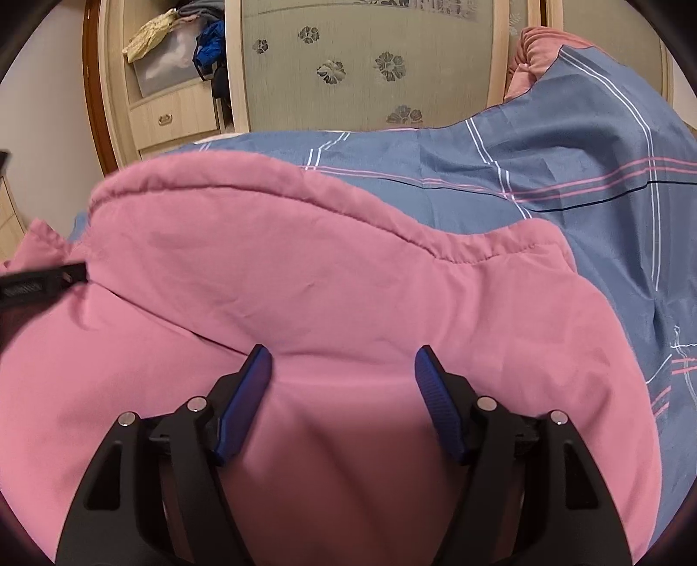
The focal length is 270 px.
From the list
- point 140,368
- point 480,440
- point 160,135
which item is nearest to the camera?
point 480,440

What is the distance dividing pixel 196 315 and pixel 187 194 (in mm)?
60

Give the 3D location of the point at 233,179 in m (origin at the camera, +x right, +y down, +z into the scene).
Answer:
(-0.054, -0.051, 0.115)

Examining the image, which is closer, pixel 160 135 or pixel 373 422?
pixel 373 422

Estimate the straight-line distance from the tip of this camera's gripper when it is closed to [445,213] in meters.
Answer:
0.236

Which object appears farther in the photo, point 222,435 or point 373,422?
point 373,422

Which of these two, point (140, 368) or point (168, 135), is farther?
point (168, 135)

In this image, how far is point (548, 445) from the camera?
2.01 inches

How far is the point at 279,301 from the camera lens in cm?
11.4

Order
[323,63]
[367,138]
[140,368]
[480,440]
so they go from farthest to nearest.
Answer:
[323,63], [367,138], [140,368], [480,440]

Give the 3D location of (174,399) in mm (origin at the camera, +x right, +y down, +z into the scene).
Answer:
(-70, 47, 87)

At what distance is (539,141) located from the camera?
31.0 cm

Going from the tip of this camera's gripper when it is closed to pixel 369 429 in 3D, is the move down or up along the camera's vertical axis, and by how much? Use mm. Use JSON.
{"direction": "down", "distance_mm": 19}

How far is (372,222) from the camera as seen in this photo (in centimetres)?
13.0

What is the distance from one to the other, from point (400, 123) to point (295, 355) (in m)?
0.807

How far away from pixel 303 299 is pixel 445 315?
0.220 feet

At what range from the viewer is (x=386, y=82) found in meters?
0.615

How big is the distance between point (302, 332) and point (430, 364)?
55 mm

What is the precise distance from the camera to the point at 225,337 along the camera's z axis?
112mm

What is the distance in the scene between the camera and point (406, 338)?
11.7cm

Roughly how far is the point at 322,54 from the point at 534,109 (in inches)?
23.12

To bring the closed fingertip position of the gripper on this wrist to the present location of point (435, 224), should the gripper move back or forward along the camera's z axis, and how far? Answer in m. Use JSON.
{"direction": "forward", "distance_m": 0.150}

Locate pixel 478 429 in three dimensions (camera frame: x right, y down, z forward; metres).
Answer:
(0.040, 0.043, 0.064)

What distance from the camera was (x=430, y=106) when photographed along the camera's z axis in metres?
0.649

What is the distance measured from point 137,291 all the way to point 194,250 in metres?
0.042

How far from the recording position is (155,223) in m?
0.109

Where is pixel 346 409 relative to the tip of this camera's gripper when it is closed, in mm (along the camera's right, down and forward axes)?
(-1, 13, -31)
